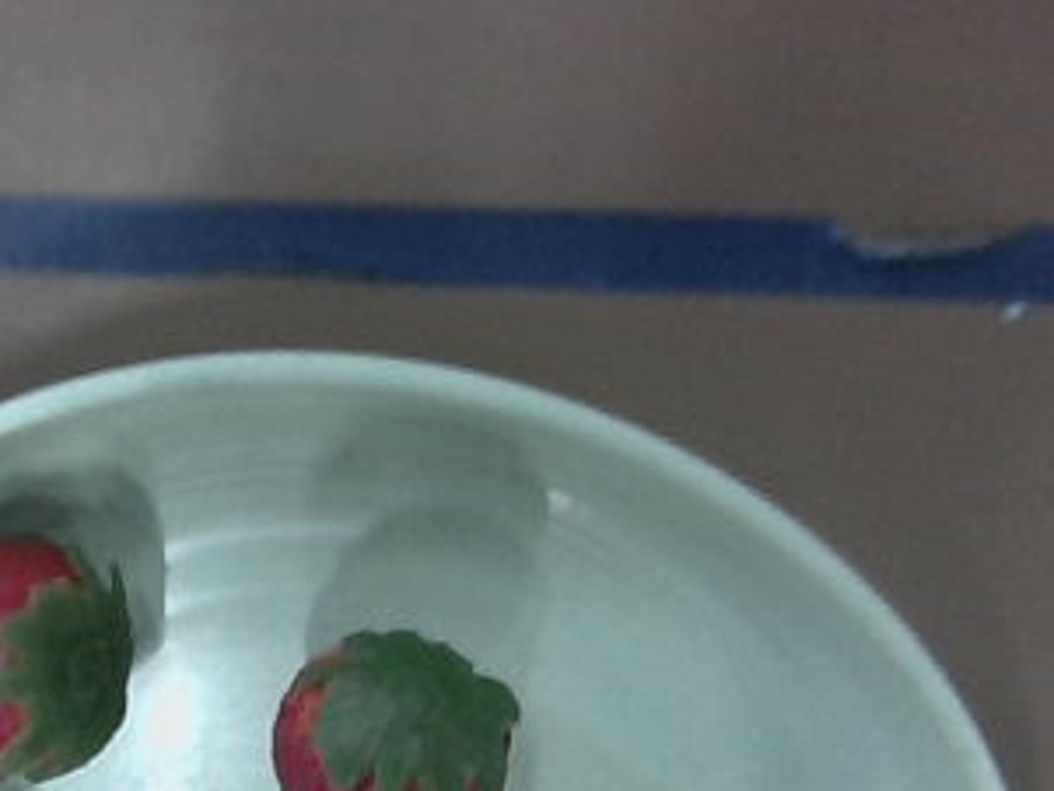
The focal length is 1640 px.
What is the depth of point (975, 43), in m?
0.192
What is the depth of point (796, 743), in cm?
21.7
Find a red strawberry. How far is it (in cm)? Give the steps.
Position in the image: (390, 740)
Edge pixels: (278, 768), (510, 729)
Size in pixels = √((510 − 278)² + (768 − 729)²) = 235 px
Actual size ≈ 3.1 cm
Distance = focal length × actual size / size in pixels = 1640 × 3.1 / 235 = 21.6 cm
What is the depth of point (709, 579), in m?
0.205
